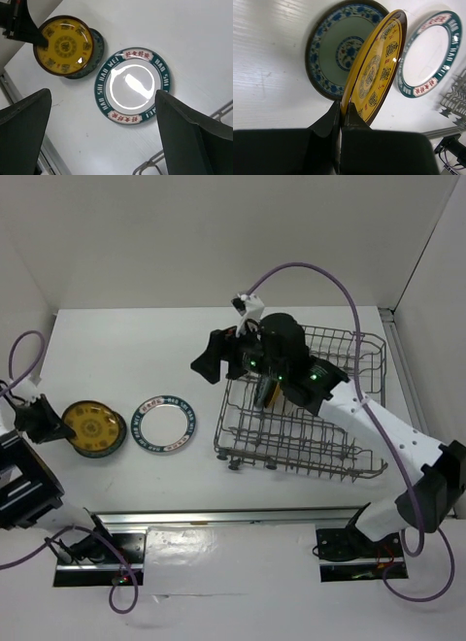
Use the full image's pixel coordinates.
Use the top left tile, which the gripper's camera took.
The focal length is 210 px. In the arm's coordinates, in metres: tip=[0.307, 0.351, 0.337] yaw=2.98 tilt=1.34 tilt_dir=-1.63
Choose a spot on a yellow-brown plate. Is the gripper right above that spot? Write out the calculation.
Yellow-brown plate: pixel (64, 45)
Going straight down, the gripper lands at: (175, 142)
Error right in the picture ≈ -0.230 m
Error up in the picture ≈ 0.230 m
Picture right, in the arm's axes = (cos(yaw), sin(yaw)) = (cos(2.98), sin(2.98)) = (-0.987, 0.161)
Picture up, in the arm's axes = (-sin(yaw), cos(yaw)) = (-0.161, -0.987)
Move = error right × picture right + error up × picture up = -0.230 × (-0.987, 0.161) + 0.230 × (-0.161, -0.987) = (0.190, -0.264) m
New position = tip + move = (0.307, 0.351) + (0.190, -0.264) = (0.497, 0.087) m
Distance to move = √(0.190² + (-0.264)²) = 0.325 m
Lined up (within 0.02 m)? 0.325 ≥ 0.02, so no
